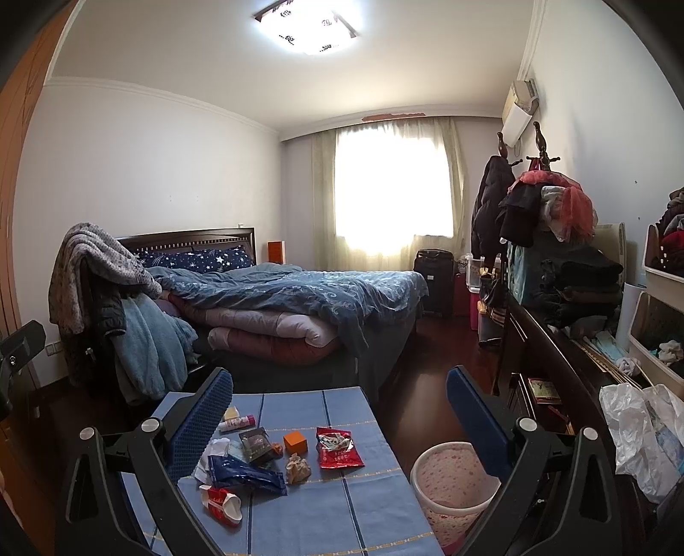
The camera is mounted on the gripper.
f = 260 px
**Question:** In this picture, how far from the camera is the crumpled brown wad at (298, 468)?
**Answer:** 14.8 in

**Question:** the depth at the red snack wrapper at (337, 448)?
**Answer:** 17.0 in

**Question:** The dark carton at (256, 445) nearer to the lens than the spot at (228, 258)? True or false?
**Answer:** true

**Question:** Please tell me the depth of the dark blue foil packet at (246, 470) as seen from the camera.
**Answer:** 13.8 in

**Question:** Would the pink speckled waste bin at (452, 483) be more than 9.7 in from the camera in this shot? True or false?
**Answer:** true

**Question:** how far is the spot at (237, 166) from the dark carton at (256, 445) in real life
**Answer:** 129.2 in

